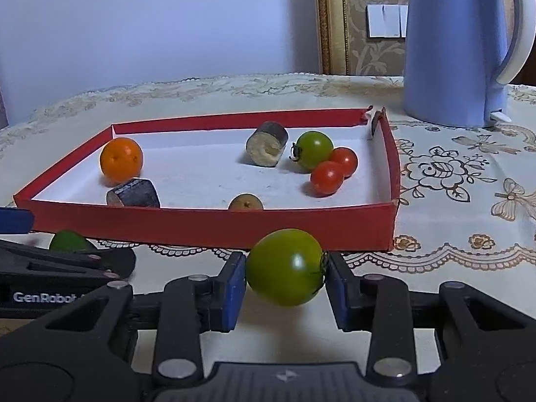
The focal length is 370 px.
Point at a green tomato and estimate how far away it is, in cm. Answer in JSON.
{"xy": [286, 266], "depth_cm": 13.1}
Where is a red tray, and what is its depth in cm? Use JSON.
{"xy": [211, 226], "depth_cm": 23.2}
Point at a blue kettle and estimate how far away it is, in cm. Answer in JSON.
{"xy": [462, 35], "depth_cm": 37.9}
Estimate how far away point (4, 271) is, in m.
0.106
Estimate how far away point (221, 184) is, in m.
0.331
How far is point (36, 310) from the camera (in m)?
0.114
